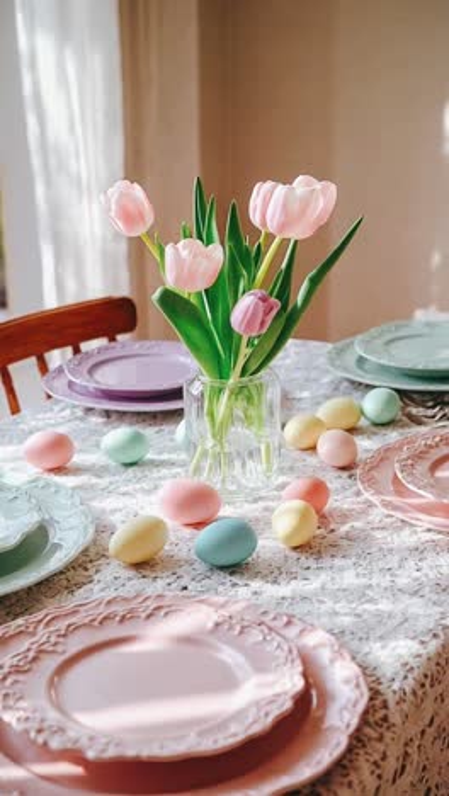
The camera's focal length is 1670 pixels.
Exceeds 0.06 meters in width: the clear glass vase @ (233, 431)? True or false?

True

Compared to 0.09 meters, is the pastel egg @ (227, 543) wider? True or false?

False

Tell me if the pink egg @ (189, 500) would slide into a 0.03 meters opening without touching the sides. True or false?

False

